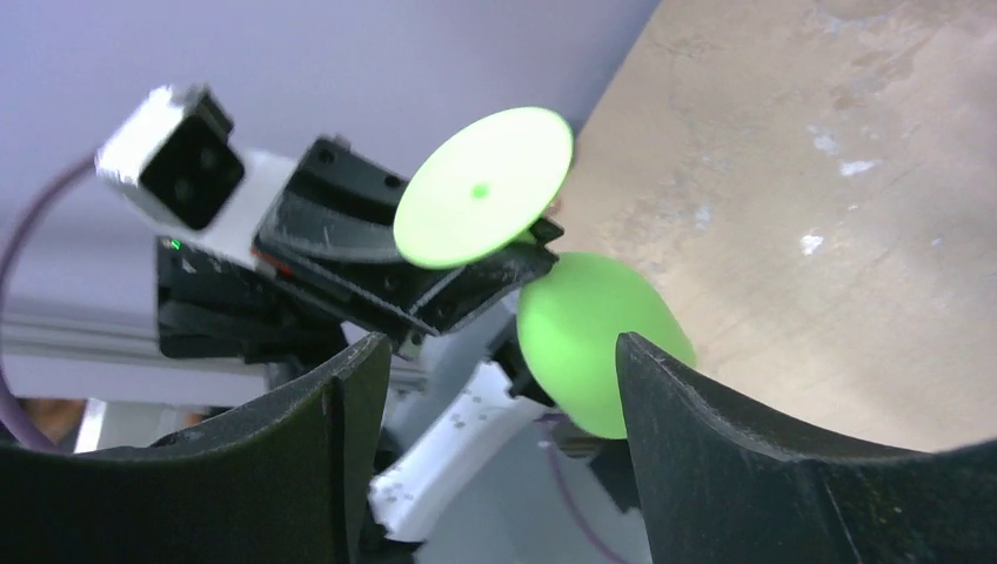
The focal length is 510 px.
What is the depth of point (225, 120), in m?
0.22
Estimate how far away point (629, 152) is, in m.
0.61
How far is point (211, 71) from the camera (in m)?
0.48
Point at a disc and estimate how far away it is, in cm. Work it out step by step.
Pixel: (482, 188)
Endpoints: (399, 251), (567, 125)
Apparent size = sqrt((567 - 399)^2 + (251 - 125)^2) = 210 px
Actual size: about 7.5 cm
Depth = focal length * actual size / apparent size = 510 * 7.5 / 210 = 18.2 cm
